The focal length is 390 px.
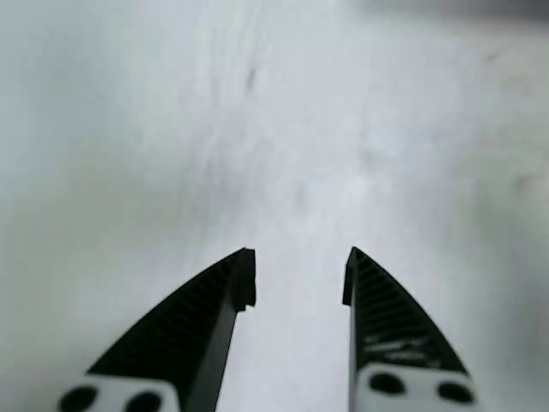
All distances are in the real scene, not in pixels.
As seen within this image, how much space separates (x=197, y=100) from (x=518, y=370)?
0.683ft

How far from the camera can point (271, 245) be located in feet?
0.651

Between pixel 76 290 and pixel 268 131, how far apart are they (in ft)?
0.430

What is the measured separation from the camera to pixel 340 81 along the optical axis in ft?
0.671

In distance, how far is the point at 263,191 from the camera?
0.662 feet

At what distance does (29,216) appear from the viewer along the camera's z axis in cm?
21.1

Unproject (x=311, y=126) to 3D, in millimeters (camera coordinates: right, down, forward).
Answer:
(19, -42, 203)

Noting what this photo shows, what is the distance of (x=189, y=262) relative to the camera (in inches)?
7.91

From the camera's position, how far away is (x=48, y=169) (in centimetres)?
21.3

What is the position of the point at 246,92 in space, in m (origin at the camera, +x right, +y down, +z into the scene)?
(-0.015, -0.062, 0.208)

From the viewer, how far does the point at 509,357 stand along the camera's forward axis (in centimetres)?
18.3

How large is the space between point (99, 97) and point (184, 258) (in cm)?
10.2

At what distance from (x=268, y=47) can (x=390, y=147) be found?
84 millimetres

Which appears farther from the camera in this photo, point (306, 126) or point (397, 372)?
point (306, 126)

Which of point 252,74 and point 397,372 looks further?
point 252,74

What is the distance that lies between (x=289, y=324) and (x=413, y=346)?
11.2 centimetres

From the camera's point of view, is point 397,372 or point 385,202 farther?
point 385,202

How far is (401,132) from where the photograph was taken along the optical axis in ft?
0.653

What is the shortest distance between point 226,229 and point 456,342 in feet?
0.411

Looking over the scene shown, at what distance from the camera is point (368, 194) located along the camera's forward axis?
19.7 centimetres

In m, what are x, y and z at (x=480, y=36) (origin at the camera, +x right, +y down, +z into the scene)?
(0.106, -0.088, 0.201)
